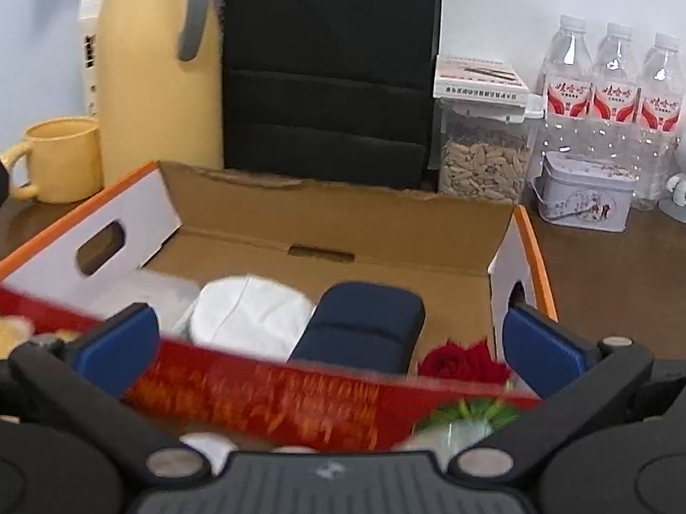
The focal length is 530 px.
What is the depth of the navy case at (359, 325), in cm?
34.5
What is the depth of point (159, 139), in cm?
51.3
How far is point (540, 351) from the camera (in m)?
0.11
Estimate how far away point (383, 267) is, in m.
0.45
